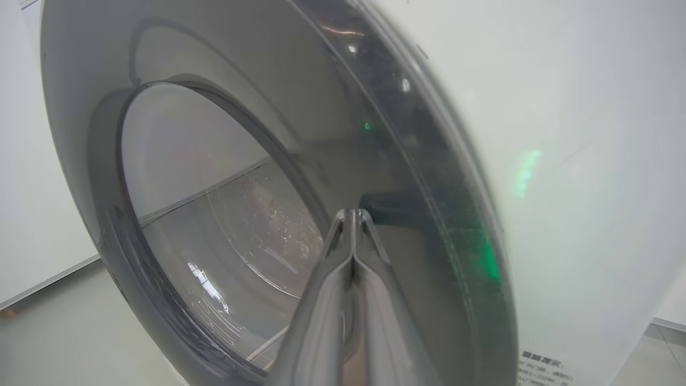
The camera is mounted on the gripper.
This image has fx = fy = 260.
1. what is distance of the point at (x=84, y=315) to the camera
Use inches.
~27.2 in
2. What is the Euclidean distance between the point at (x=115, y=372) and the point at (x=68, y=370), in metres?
~0.112 m
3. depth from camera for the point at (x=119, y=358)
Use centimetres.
~58.9 cm
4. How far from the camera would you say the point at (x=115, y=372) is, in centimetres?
~56.1 cm
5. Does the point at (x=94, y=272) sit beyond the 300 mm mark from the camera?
Yep
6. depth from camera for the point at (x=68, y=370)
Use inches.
~21.8 in
